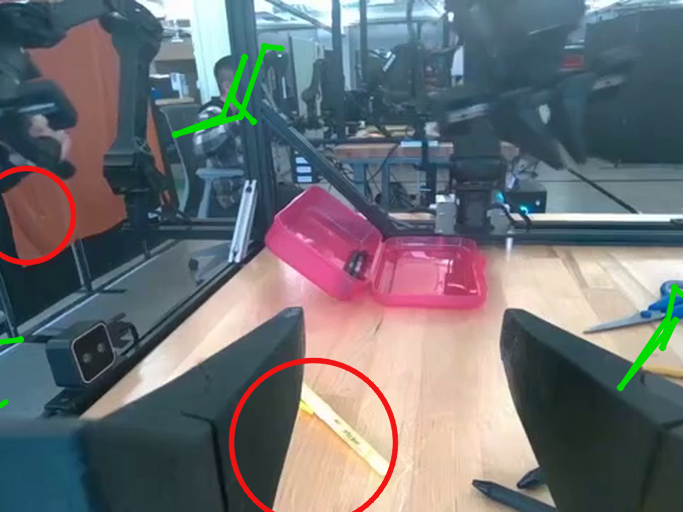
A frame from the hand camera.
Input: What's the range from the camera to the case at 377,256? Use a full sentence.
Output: Measured from the camera, the case at 377,256 is 67.8 cm away.
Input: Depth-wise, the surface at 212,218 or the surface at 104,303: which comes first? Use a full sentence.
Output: When the surface at 212,218 and the surface at 104,303 are compared by distance to the camera, the closer is the surface at 212,218.
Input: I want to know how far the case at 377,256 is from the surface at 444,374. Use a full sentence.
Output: The vector from the case at 377,256 to the surface at 444,374 has a length of 28.9 cm.
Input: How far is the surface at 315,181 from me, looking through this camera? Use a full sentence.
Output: The distance between the lens and the surface at 315,181 is 78.2 cm.
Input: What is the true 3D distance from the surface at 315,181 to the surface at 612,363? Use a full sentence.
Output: The distance from the surface at 315,181 to the surface at 612,363 is 72.9 cm.
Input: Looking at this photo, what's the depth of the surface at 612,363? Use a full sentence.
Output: The distance between the camera and the surface at 612,363 comes out to 7.3 cm.
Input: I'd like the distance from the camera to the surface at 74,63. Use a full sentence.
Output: Measured from the camera, the surface at 74,63 is 251.5 cm away.
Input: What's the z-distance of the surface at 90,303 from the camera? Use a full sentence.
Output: The camera sees the surface at 90,303 at a depth of 262.5 cm.
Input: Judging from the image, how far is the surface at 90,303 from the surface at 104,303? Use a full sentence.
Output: The surface at 90,303 and the surface at 104,303 are 8.8 cm apart.
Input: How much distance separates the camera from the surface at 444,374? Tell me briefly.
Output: The depth of the surface at 444,374 is 41.3 cm.
